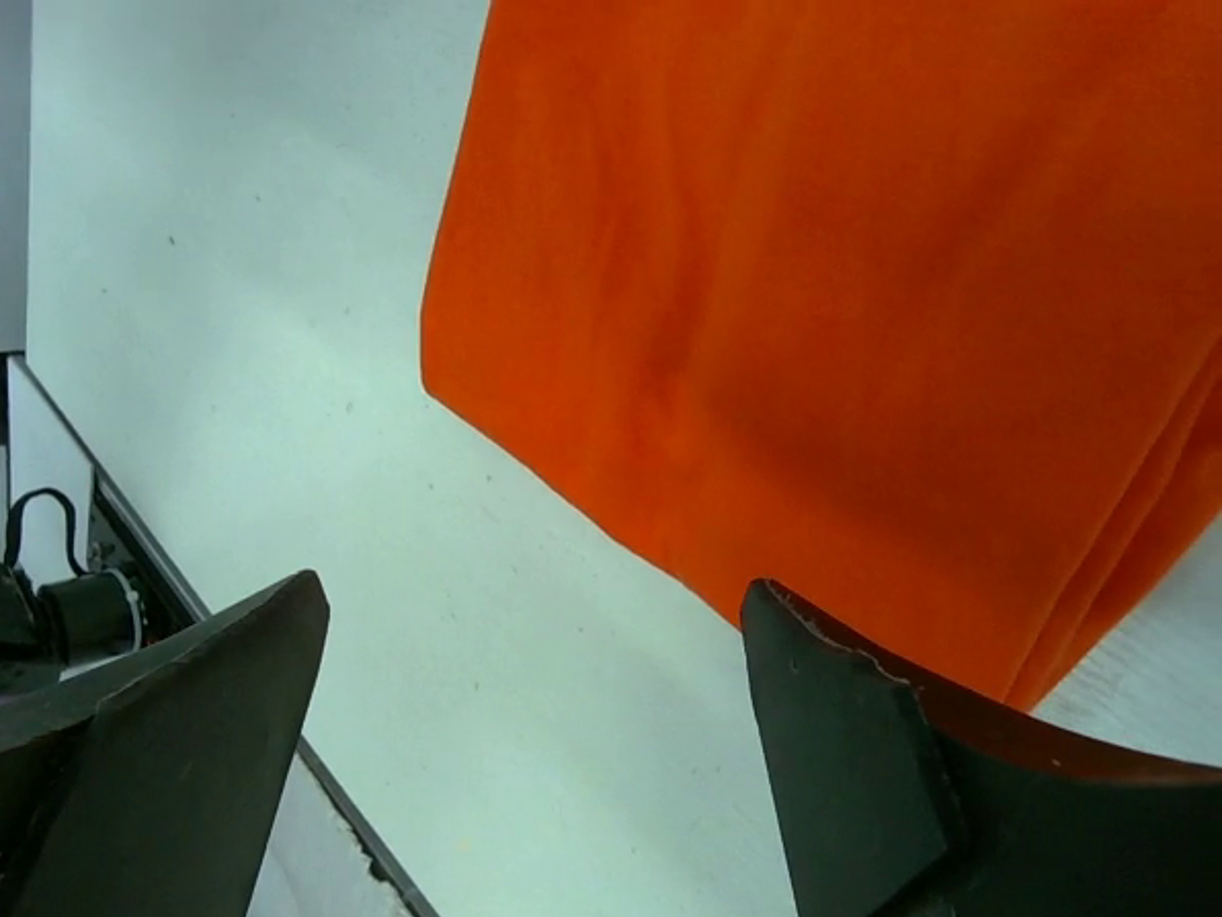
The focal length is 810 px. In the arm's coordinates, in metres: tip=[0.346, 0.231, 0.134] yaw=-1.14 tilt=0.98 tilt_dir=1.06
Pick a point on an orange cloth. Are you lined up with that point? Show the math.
Orange cloth: at (833, 292)
Spot straight below the gripper: (779, 526)
Gap right in the image ≈ 0.017 m
Gap up in the image ≈ 0.061 m
Image right, in the arm's axes = (cos(yaw), sin(yaw)) = (cos(-1.14), sin(-1.14)) = (0.418, -0.909)
Image up, in the arm's axes = (-sin(yaw), cos(yaw)) = (0.909, 0.418)
Move = gap right × image right + gap up × image up = 0.017 × (0.418, -0.909) + 0.061 × (0.909, 0.418) = (0.063, 0.010) m
Goal = tip + move = (0.346, 0.231) + (0.063, 0.010) = (0.409, 0.241) m
Distance to move = √(0.063² + 0.010²) = 0.064 m
Lined up (within 0.02 m)? 0.064 ≥ 0.02, so no
